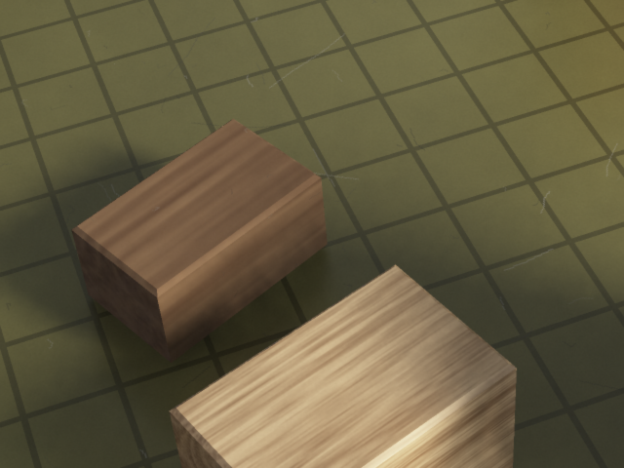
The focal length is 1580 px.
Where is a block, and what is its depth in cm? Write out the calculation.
Pixel: (202, 238)
Endpoints: (105, 308), (297, 162)
Size in the image = sqrt((297 - 105)^2 + (308 - 162)^2) = 241 px
Real size ≈ 6.7 cm
Depth = focal length * real size / size in the image = 1580 * 6.7 / 241 = 43.9 cm
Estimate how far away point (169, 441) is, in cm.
40.8
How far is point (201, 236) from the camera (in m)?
0.417
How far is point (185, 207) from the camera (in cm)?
42.5
